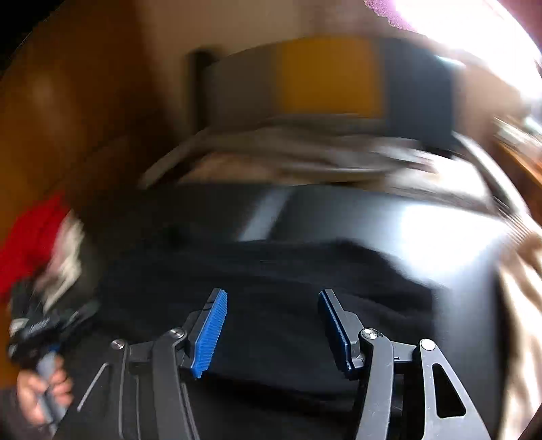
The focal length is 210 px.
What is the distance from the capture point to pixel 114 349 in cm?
6.1

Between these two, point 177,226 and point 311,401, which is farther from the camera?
point 177,226

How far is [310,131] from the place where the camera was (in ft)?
2.076

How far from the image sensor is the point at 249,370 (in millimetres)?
155

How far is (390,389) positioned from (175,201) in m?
0.448

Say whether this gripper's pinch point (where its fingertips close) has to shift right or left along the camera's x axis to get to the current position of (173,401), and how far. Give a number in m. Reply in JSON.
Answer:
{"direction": "left", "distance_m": 0.029}

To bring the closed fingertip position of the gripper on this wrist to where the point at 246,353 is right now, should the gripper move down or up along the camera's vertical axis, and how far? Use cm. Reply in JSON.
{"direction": "down", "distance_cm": 6.8}

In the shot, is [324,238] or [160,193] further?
[160,193]

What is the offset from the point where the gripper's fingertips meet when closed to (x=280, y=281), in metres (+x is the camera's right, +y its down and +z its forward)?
(0.010, 0.010, 0.092)

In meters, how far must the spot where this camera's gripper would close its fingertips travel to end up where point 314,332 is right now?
0.075

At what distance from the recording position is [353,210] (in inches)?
11.32

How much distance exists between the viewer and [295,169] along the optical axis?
22.71 inches

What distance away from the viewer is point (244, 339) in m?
0.179

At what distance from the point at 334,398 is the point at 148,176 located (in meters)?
0.793

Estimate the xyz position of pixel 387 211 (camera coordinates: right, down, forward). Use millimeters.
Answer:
(173, -39, 274)

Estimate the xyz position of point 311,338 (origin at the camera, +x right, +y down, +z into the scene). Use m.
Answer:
(0.036, 0.089, 0.168)

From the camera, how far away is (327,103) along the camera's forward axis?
2.096 feet

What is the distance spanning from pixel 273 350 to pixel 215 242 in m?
0.175

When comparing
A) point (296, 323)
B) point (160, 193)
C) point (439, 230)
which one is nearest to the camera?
point (296, 323)

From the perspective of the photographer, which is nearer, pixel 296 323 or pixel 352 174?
pixel 296 323

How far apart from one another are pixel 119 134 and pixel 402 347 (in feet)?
4.458

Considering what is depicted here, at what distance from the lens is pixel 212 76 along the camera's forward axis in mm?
739

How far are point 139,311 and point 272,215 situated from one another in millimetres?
235

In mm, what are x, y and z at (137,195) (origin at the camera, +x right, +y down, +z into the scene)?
(-362, -116, 483)

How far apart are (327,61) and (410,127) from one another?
15.24 inches

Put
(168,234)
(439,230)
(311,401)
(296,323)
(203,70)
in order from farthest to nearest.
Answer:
1. (203,70)
2. (168,234)
3. (439,230)
4. (296,323)
5. (311,401)

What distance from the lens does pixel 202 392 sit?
0.149 metres
